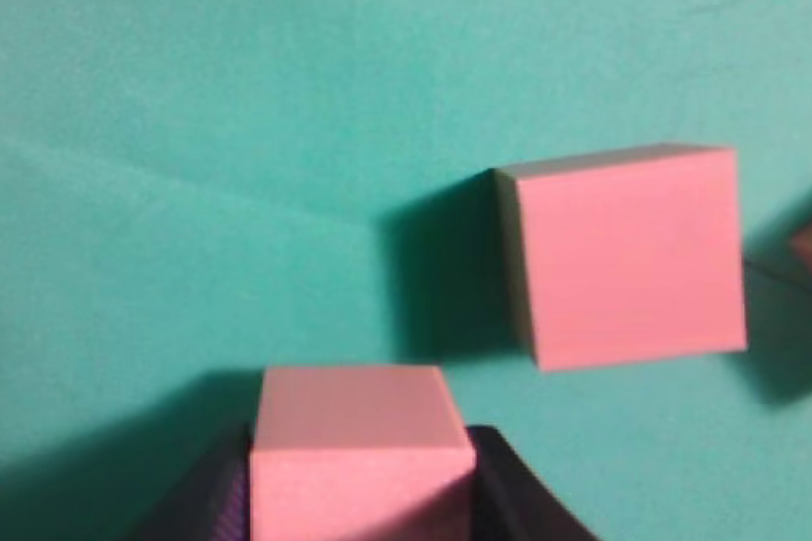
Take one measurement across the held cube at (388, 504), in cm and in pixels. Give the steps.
Real size: about 2.9 cm
Edge pixels: (251, 507), (470, 503)
Size in pixels = sqrt((470 - 251)^2 + (507 - 503)^2) = 219 px
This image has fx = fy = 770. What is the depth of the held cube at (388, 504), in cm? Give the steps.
Depth = focal length * real size / size in pixels = 770 * 2.9 / 219 = 10.2 cm
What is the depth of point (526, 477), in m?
0.098
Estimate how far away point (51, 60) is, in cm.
14.1
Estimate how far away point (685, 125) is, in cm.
13.7
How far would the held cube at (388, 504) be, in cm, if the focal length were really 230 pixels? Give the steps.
Depth = focal length * real size / size in pixels = 230 * 2.9 / 219 = 3.0 cm
